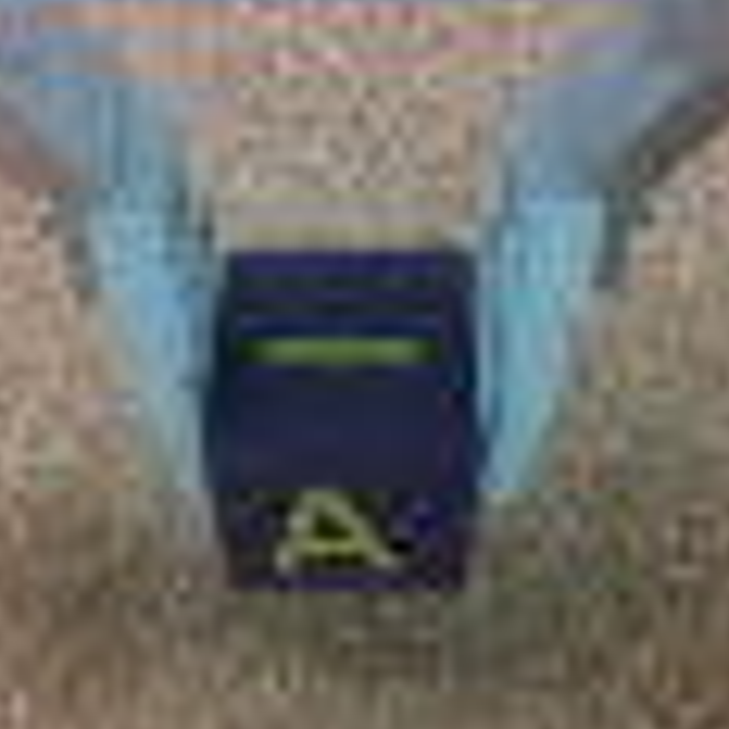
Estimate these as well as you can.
In the real scene, pixel column 119, row 458 and pixel column 270, row 408 are separated by 75mm, point to point.
The z-distance from the camera to pixel column 458, row 685 is 213mm.
Measured in 3D, the distance from pixel column 370, row 232 to pixel column 31, row 320 is 70mm.
